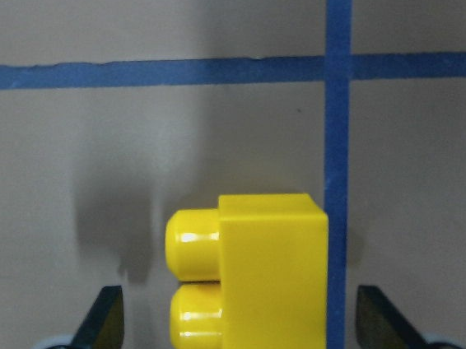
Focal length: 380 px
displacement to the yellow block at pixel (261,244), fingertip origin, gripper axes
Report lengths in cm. right 0.5, up 2.9, back 2.2
